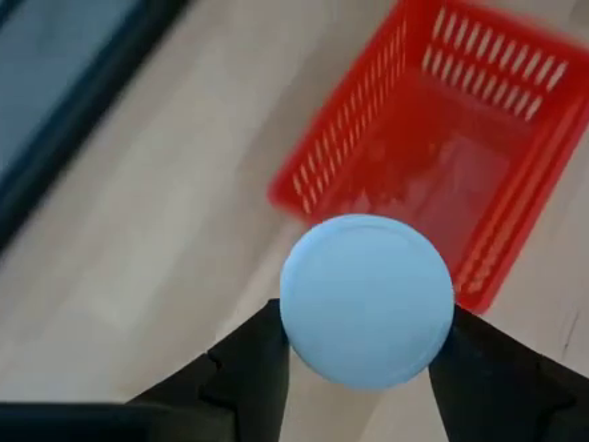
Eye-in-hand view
Which one is closer up, the basket located at (436,147) or the white cap located at (368,297)? Answer in a sentence. Depth-wise, of the basket located at (436,147) and the white cap located at (368,297), the nearer is the white cap.
Grasp planning: width of the white cap located at (368,297)? Answer in a sentence. The white cap located at (368,297) is approximately 34 mm in width.
